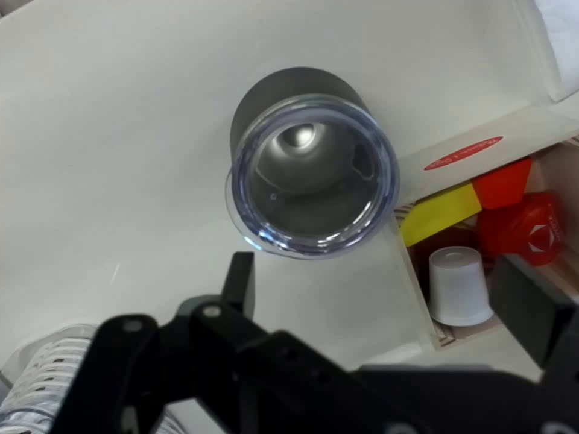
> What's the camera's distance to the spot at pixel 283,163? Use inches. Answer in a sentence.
From where the picture was taken, the spot at pixel 283,163 is about 10.9 inches away.
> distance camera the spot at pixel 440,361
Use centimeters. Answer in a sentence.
Measured from the camera, the spot at pixel 440,361 is 41.4 centimeters away.
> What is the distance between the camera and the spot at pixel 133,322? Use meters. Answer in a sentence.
The spot at pixel 133,322 appears at a camera distance of 0.107 meters.
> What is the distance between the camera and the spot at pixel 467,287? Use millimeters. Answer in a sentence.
From the viewpoint of this photo, the spot at pixel 467,287 is 317 millimeters away.
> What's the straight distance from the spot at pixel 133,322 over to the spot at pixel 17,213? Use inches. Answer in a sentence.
A straight line from the spot at pixel 133,322 to the spot at pixel 17,213 would be 10.9 inches long.
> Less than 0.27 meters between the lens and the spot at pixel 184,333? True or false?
True
